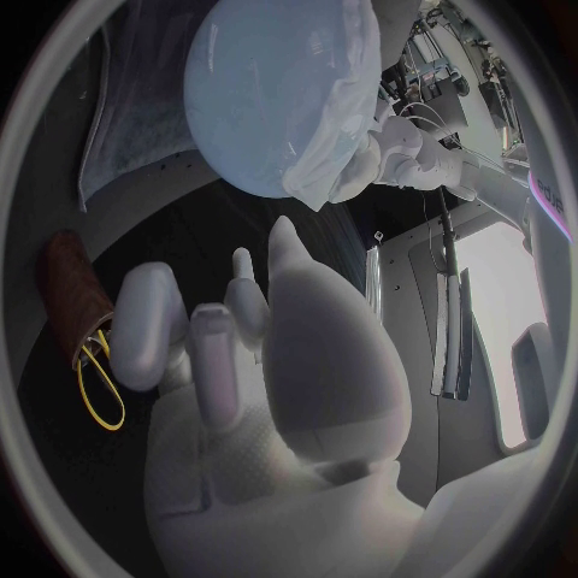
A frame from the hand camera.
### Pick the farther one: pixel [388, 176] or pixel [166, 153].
pixel [388, 176]

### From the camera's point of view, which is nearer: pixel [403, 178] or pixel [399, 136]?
pixel [399, 136]

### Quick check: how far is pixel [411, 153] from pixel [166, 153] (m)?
0.382

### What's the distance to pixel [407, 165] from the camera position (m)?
0.208

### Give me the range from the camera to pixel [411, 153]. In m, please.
0.186

